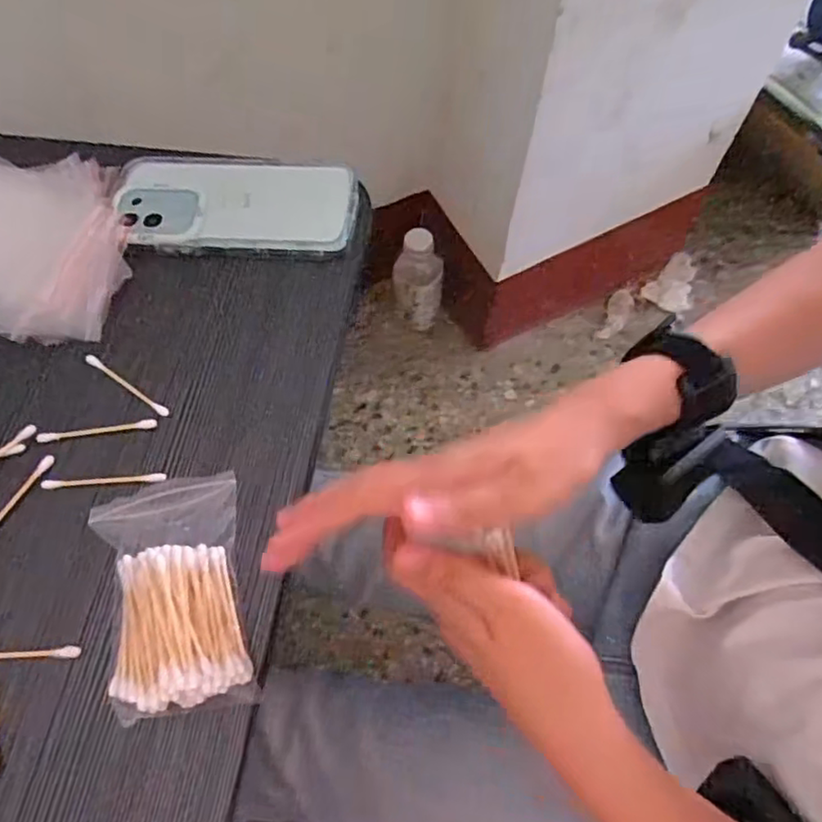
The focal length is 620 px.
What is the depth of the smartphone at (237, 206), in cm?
42.9
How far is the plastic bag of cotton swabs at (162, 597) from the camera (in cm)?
31.6
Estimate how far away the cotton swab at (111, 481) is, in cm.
35.7
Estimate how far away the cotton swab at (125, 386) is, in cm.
38.3
